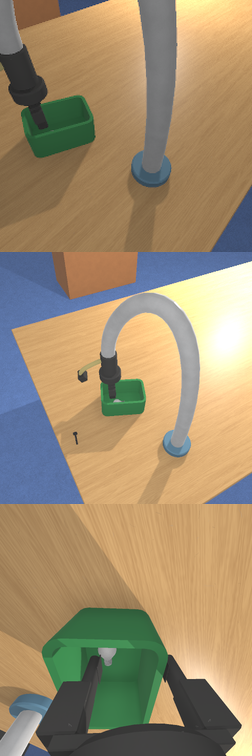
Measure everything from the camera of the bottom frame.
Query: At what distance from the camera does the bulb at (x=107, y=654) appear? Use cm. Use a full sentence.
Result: In camera coordinates, the bulb at (x=107, y=654) has a depth of 14.8 cm.
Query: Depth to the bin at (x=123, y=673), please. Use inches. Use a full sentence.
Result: The bin at (x=123, y=673) sits 8.0 in from the camera.
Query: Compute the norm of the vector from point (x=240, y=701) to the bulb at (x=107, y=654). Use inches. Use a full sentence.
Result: The segment joining point (x=240, y=701) and the bulb at (x=107, y=654) has a length of 13.4 in.
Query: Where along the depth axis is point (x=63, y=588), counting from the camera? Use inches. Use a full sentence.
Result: The estimated depth of point (x=63, y=588) from the camera is 5.3 in.
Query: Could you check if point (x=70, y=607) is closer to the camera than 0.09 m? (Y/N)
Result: N
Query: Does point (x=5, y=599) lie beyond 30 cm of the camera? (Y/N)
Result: N
